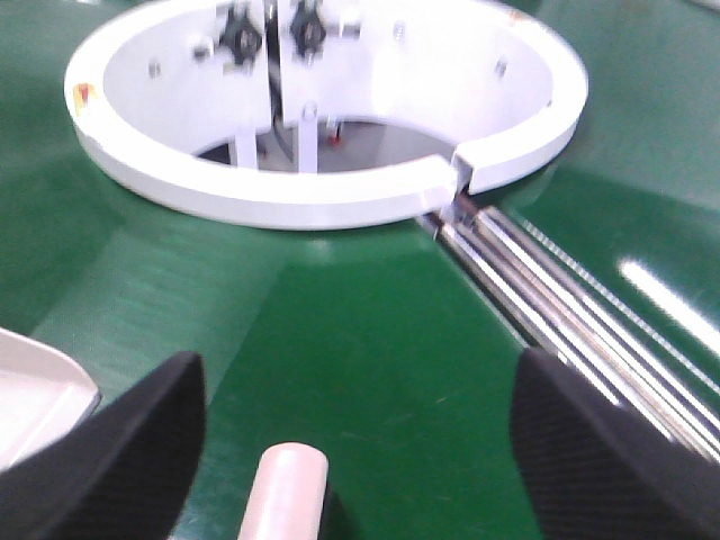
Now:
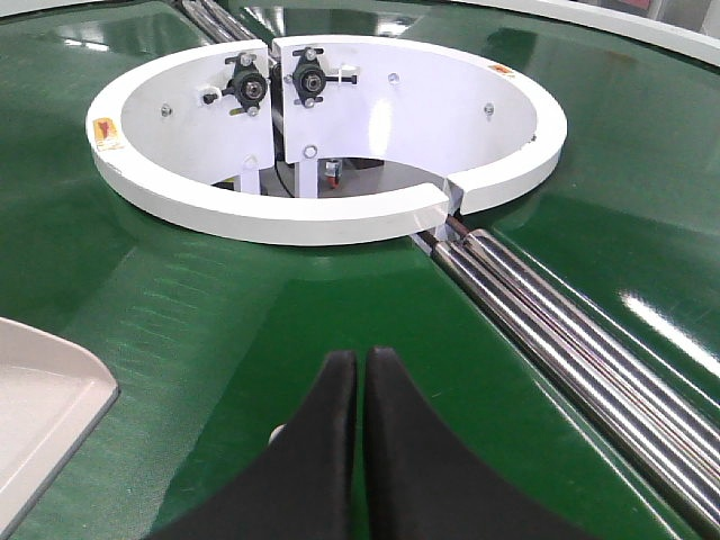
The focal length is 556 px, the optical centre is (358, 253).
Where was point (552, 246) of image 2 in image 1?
[567, 228]
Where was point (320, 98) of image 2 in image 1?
[319, 51]
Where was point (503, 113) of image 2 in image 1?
[516, 73]
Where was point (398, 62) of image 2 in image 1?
[405, 11]
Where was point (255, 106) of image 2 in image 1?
[250, 59]
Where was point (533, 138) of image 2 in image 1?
[549, 104]
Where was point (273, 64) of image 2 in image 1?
[269, 14]
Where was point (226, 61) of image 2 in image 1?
[218, 12]
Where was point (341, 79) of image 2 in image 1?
[342, 30]
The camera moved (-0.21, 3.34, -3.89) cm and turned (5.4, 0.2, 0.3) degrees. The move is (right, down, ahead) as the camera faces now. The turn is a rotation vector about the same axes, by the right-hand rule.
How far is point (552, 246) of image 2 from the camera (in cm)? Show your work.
Same point in image 1: (567, 228)
Lens distortion: small
Without the rotation = (567, 228) rotated by (-5.4, -0.2, -0.3) degrees = (565, 279)
Parallax in y = 279 - 246 = 33 px
Pixels from centre = 279 - 253 = 26 px
Depth = (focal length * move down - pixels from centre * move ahead) / parallax = (556 * 3.34 - 26 * (-3.89)) / 33 = (1857.04 - (-101.14)) / 33 = 1958.18 / 33 = 59.3 cm
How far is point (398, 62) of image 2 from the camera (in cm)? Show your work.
Same point in image 1: (405, 11)
Lens distortion: small
Without the rotation = (405, 11) rotated by (-5.4, -0.2, -0.3) degrees = (400, 71)
Parallax in y = 71 - 62 = 9 px, too small to triangulate
Estimated depth: about 102.0 cm
